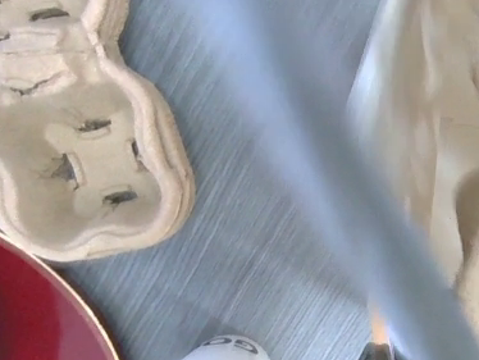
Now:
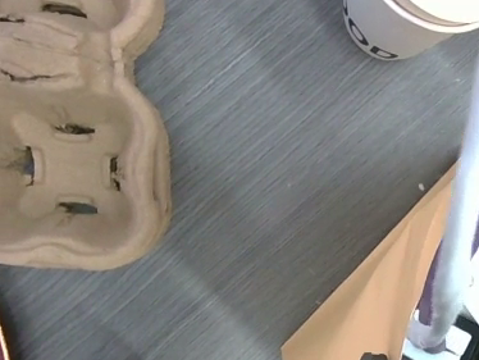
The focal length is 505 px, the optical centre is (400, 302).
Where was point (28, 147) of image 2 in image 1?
[64, 154]
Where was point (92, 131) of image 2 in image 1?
[109, 122]
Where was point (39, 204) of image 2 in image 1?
[88, 203]
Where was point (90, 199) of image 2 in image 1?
[127, 186]
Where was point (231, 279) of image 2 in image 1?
[275, 228]
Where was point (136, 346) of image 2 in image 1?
[212, 310]
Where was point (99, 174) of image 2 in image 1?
[127, 161]
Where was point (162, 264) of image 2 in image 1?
[210, 230]
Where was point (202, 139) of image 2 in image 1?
[209, 99]
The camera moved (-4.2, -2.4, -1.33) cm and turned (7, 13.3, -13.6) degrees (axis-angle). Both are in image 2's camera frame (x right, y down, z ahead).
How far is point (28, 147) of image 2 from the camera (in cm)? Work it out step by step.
Same point in image 1: (64, 154)
Lens distortion: too large to triangulate
Depth by eye ≈ 28.2 cm
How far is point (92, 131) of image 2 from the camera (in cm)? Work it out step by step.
Same point in image 1: (109, 122)
Lens distortion: small
With the camera's turn undone = (109, 122) rotated by (-7, -13.3, 13.6) degrees = (0, 80)
Disparity in x = 0 - 92 = -92 px
Pixels from centre = 0 - 400 = -400 px
Depth = (focal length * move right - pixels from centre * move ahead) / disparity = (505 * (-4.2) - (-400) * (-1.33)) / (-92) = (-2121 - 532) / (-92) = -2653 / (-92) = 28.8 cm
